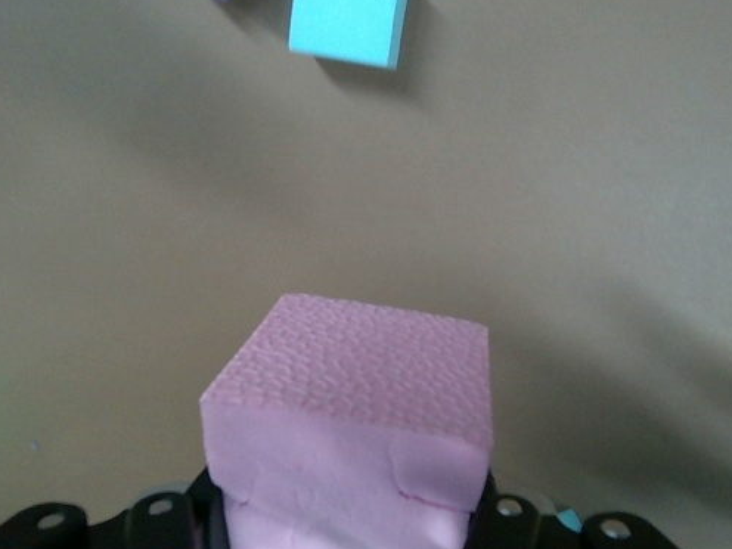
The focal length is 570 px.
**Question:** Determine whether the surface at (61,415) or the pink block seen at (351,467) is closer to the camera.
A) the surface at (61,415) B) the pink block seen at (351,467)
**Answer:** B

**Question:** In terms of distance from the camera, by what margin does the surface at (594,198) exceed the surface at (344,529)?
A) 27.3 centimetres B) 51.3 centimetres
**Answer:** A

**Question:** Checking: how far is the surface at (202,362) from my camera right now?
A) 47.3 centimetres B) 23.3 centimetres
**Answer:** A

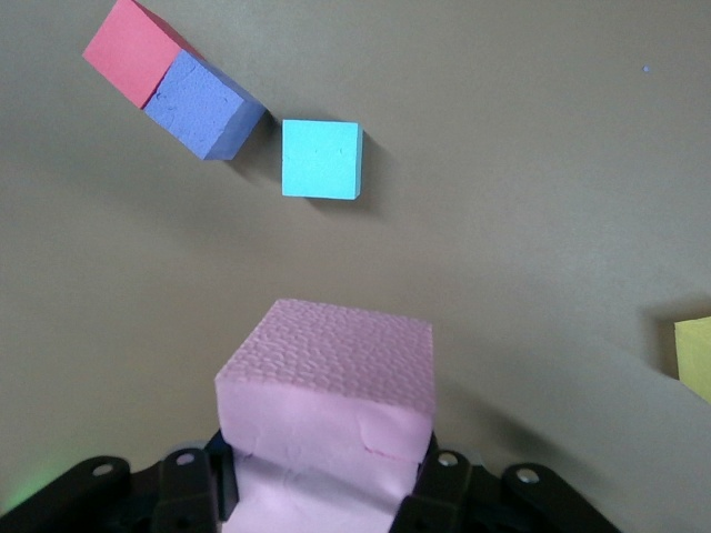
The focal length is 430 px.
**Question:** Determine whether the pink block seen at (329,400) or the surface at (576,354) is closer to the camera.
A) the surface at (576,354) B) the pink block seen at (329,400)
**Answer:** B

**Question:** Checking: how far is the surface at (691,96) from my camera right now?
A) 20.5 centimetres B) 11.5 centimetres C) 65.0 centimetres D) 36.5 centimetres
**Answer:** D

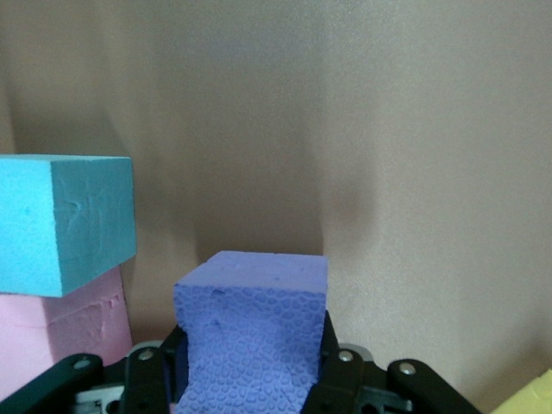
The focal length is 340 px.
**Question:** Determine whether the surface at (170,39) or the purple block seen at (253,332) is closer to the camera.
A) the surface at (170,39) B) the purple block seen at (253,332)
**Answer:** B

**Question:** Checking: how far is the surface at (423,336) from my camera right now?
A) 19.2 centimetres B) 41.8 centimetres C) 90.9 centimetres
**Answer:** A

